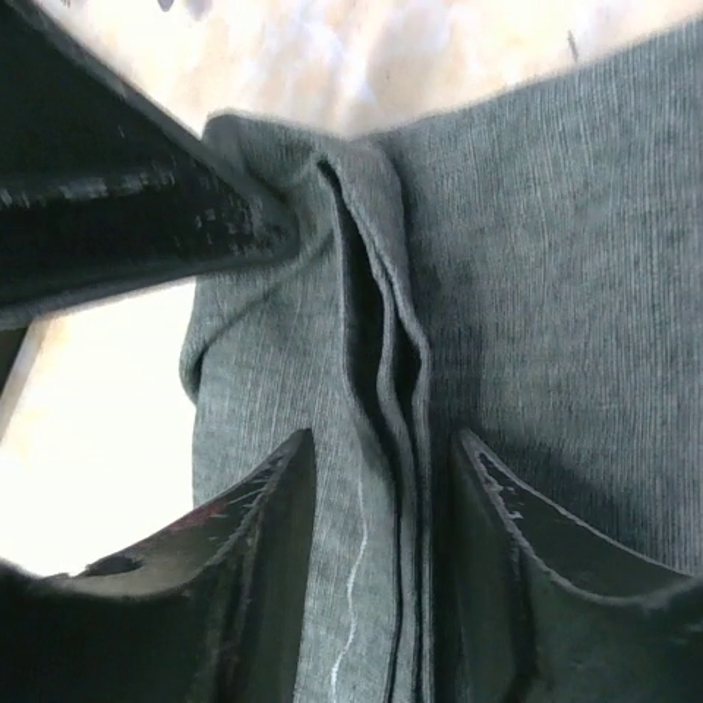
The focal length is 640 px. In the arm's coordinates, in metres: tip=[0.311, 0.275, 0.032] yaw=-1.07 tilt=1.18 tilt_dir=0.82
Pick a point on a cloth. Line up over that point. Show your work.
Cloth: pixel (517, 296)
Going straight down, the gripper lands at: (383, 443)
Offset right in the image ≈ 0.035 m
Offset up in the image ≈ 0.030 m
Image right, in the arm's axes = (cos(yaw), sin(yaw)) = (cos(-1.07), sin(-1.07)) = (0.480, -0.877)
Image up, in the arm's axes = (-sin(yaw), cos(yaw)) = (0.877, 0.480)
Move = offset right × image right + offset up × image up = 0.035 × (0.480, -0.877) + 0.030 × (0.877, 0.480) = (0.043, -0.016) m
Target = tip + move = (0.311, 0.275) + (0.043, -0.016) = (0.354, 0.259) m
Length of the move = √(0.043² + (-0.016)²) = 0.046 m
Lined up before the move (within 0.02 m)? 0.046 ≥ 0.02, so no
